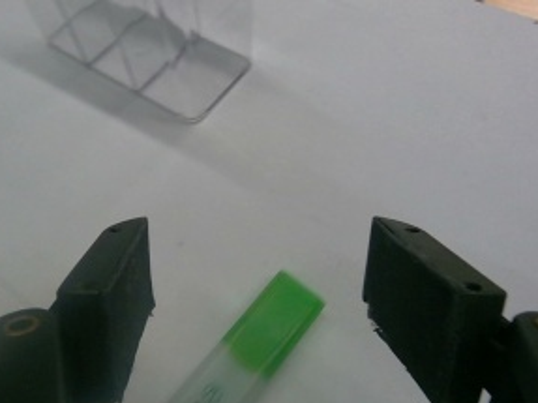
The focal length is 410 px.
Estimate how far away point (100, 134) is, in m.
0.231
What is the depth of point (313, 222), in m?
0.198
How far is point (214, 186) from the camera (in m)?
0.210
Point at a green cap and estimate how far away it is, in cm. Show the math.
Pixel: (265, 332)
Endpoints: (241, 363), (302, 287)
Size in the image = √((302 - 241)² + (363 - 287)²) = 97 px
True size ≈ 3.9 cm
Depth = focal length × true size / size in the image = 410 × 3.9 / 97 = 16.5 cm
